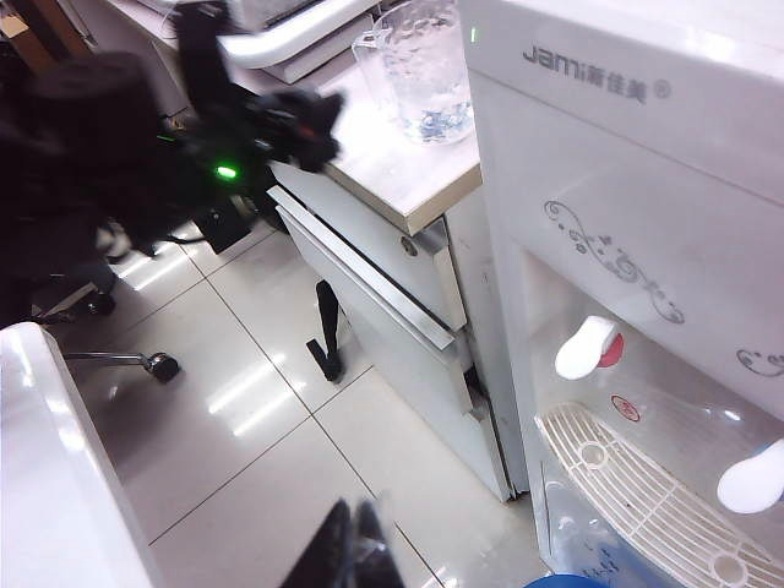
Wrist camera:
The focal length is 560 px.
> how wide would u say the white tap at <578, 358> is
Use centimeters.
I'd put it at 1.8 cm.
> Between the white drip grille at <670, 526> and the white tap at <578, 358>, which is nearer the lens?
The white tap is nearer the lens.
